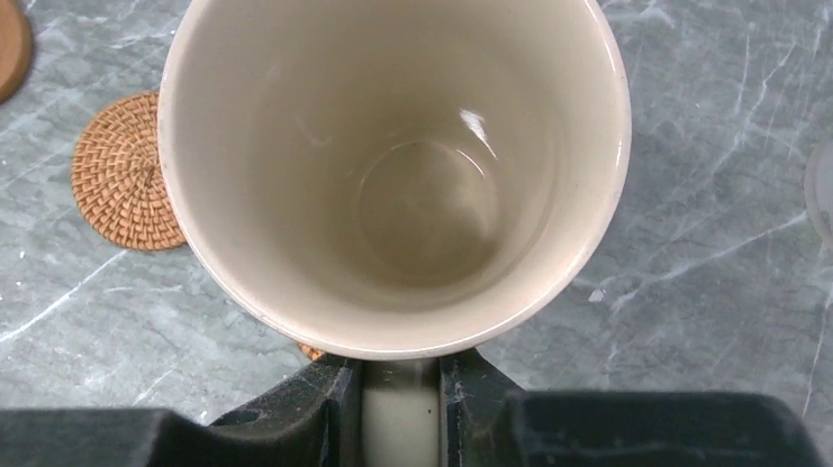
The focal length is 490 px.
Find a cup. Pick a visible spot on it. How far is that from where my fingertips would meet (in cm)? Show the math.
Where the fingertips would meet: at (409, 328), depth ≈ 14.9 cm
Cup: at (394, 134), depth ≈ 17.3 cm
Forward = object depth - fingertip depth = 17.3 - 14.9 = 2.4 cm
Right of the fingertips ≈ -0.6 cm
Down from the fingertips ≈ -6.6 cm
Distance = √(forward² + right² + down²) = √(2.4² + (-0.6)² + (-6.6)²) = 7.0 cm
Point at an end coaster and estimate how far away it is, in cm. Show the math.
Position in the image: (119, 191)
Edges: (107, 106), (135, 249)
Size in the image = √((135 - 107)² + (249 - 106)²) = 146 px
Physical size ≈ 9.0 cm
Distance from the camera = focal length × physical size / size in the image = 490 × 9.0 / 146 = 30.2 cm
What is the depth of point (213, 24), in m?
0.10
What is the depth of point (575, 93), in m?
0.11
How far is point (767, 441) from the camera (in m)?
0.03
